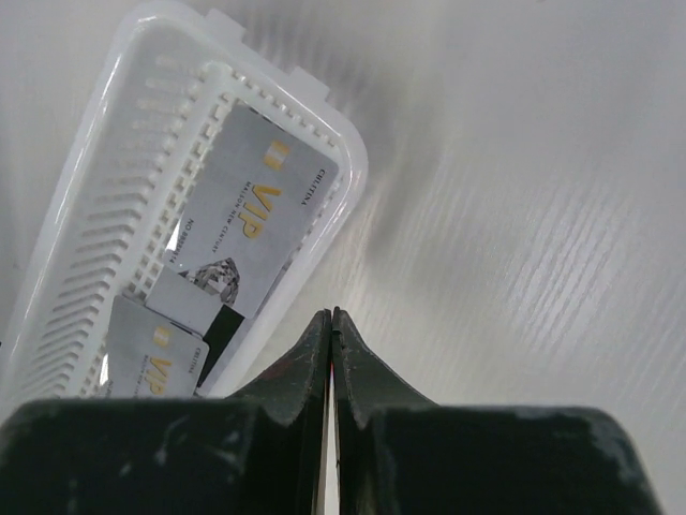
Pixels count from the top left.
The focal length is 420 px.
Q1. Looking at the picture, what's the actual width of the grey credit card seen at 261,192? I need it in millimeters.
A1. About 54 mm

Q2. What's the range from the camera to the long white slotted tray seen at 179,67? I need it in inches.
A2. About 6.9 in

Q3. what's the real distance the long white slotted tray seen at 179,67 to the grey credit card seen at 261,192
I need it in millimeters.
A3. About 62 mm

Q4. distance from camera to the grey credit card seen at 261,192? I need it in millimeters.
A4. About 187 mm

